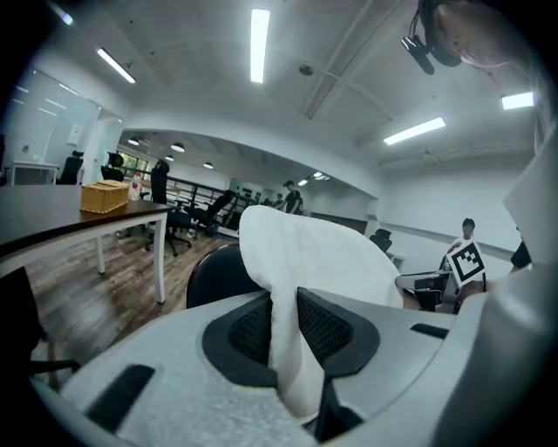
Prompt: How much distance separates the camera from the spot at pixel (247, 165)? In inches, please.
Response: 185.3

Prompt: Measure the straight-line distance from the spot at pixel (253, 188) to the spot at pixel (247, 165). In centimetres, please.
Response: 91.1

